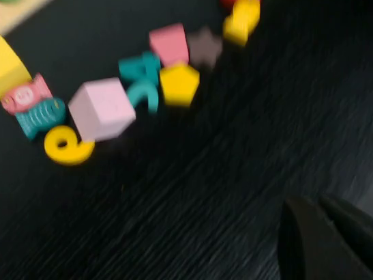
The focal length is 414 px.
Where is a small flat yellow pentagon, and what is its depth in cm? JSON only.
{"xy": [180, 84], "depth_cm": 35.7}
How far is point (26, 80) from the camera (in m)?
0.37
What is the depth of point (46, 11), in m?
0.40
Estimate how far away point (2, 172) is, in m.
0.35
